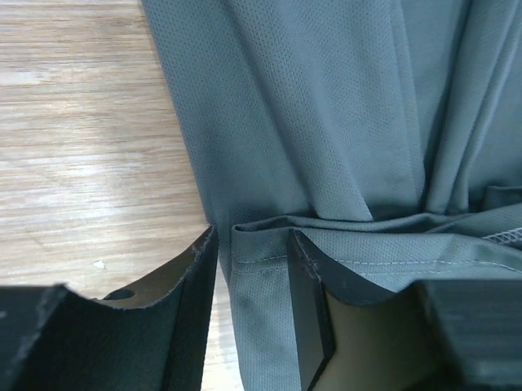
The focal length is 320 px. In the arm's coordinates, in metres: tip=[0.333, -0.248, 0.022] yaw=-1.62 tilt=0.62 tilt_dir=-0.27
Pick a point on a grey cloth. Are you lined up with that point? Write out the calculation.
Grey cloth: at (356, 122)
Going straight down, the gripper lands at: (254, 236)
Gap right in the picture ≈ 0.044 m
Gap up in the picture ≈ 0.052 m
Picture right, in the arm's axes = (cos(yaw), sin(yaw)) = (cos(-1.62), sin(-1.62)) = (-0.049, -0.999)
Picture up, in the arm's axes = (-sin(yaw), cos(yaw)) = (0.999, -0.049)
Move = gap right * picture right + gap up * picture up = 0.044 * (-0.049, -0.999) + 0.052 * (0.999, -0.049) = (0.050, -0.047) m
New position = tip + move = (0.333, -0.248) + (0.050, -0.047) = (0.383, -0.295) m
Length of the move = sqrt(0.050^2 + (-0.047)^2) = 0.069 m
Lined up (within 0.02 m)? 0.069 >= 0.02, so no
